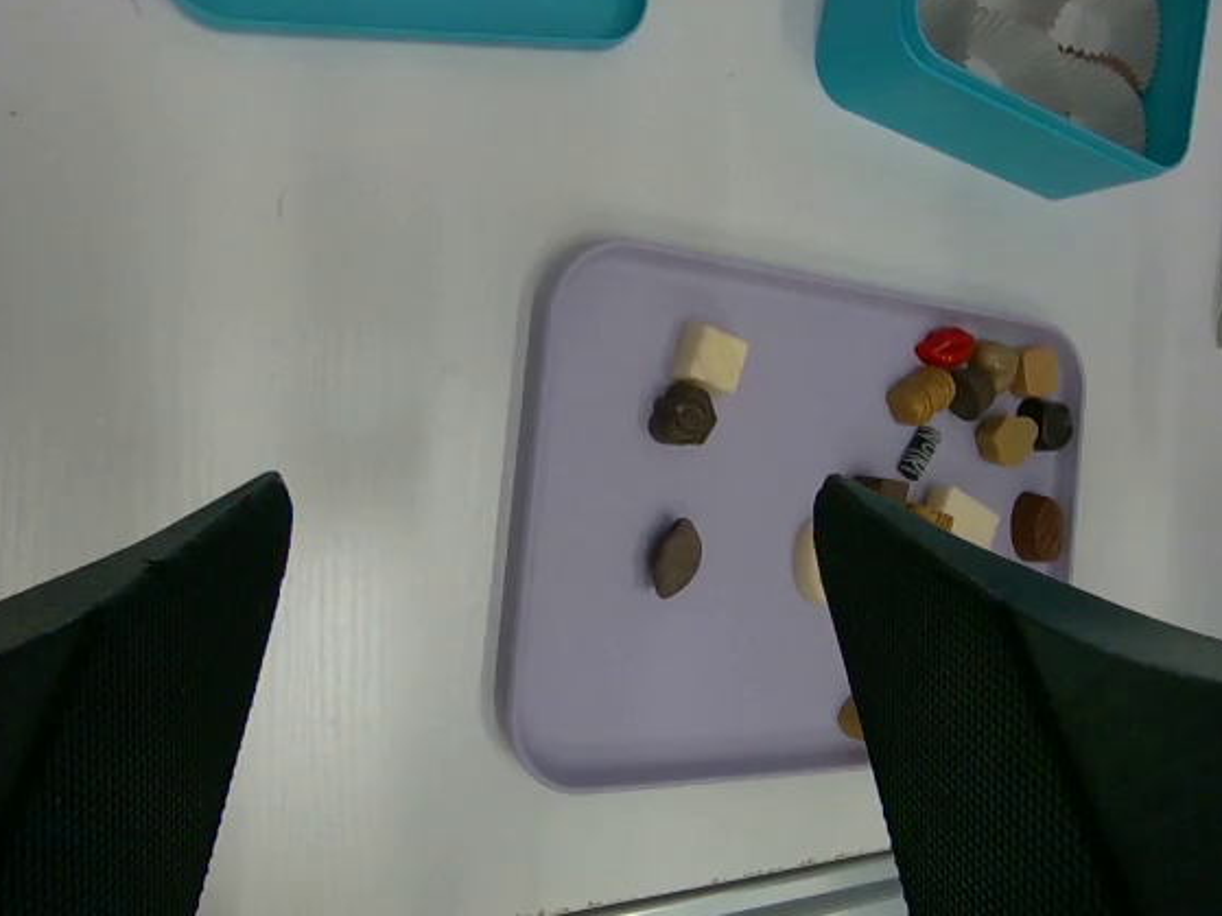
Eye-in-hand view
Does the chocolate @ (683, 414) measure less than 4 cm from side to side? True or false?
true
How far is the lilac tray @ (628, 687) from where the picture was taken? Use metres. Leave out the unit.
0.354
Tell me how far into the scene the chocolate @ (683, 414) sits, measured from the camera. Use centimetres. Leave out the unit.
34.6
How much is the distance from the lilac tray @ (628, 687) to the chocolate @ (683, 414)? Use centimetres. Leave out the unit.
11.5
